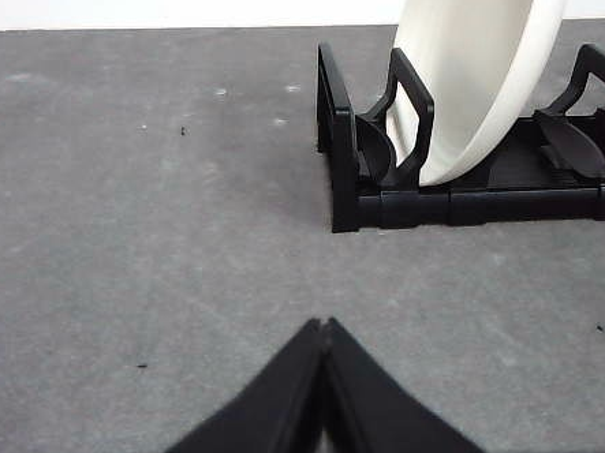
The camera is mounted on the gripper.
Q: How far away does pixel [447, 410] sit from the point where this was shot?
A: Close to 261 millimeters.
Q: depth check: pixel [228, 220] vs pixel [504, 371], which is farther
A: Pixel [228, 220], it's more distant.
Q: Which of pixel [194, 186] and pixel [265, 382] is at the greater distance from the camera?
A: Looks like pixel [194, 186].
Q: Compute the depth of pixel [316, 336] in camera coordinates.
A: Maybe 119 millimeters.
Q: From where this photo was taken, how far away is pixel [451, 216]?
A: 368 millimeters, roughly.
